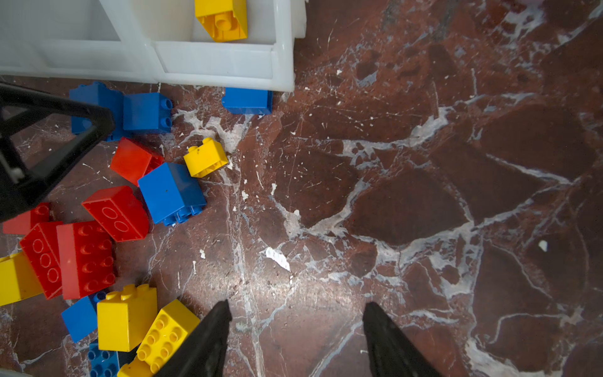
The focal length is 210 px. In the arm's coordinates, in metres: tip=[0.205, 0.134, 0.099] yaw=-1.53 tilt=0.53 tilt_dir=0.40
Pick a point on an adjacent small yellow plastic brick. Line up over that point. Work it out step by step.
Adjacent small yellow plastic brick: at (176, 321)
Where the gripper would land: (313, 253)
Error right in the image ≈ -0.119 m
Error up in the image ≈ -0.056 m
Image right, in the arm's axes = (cos(yaw), sin(yaw)) = (cos(-1.53), sin(-1.53)) = (0.041, -0.999)
Image up, in the arm's axes = (-sin(yaw), cos(yaw)) = (0.999, 0.041)
Move = error right × image right + error up × image up = -0.119 × (0.041, -0.999) + (-0.056) × (0.999, 0.041) = (-0.061, 0.117) m
Target = tip + move = (0.205, 0.134) + (-0.061, 0.117) = (0.144, 0.251) m
Distance to move = √((-0.061)² + 0.117²) = 0.132 m
Lined up already (within 0.02 m)? 0.132 ≥ 0.02, so no
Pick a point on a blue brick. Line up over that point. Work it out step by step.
Blue brick: at (172, 193)
Where the gripper would land: (313, 253)
Error right in the image ≈ -0.111 m
Error up in the image ≈ 0.051 m
Image right, in the arm's axes = (cos(yaw), sin(yaw)) = (cos(-1.53), sin(-1.53)) = (0.041, -0.999)
Image up, in the arm's axes = (-sin(yaw), cos(yaw)) = (0.999, 0.041)
Move = error right × image right + error up × image up = -0.111 × (0.041, -0.999) + 0.051 × (0.999, 0.041) = (0.046, 0.113) m
Target = tip + move = (0.205, 0.134) + (0.046, 0.113) = (0.251, 0.247) m
Distance to move = √(0.046² + 0.113²) = 0.122 m
Lined up already (within 0.02 m)? 0.122 ≥ 0.02, so no
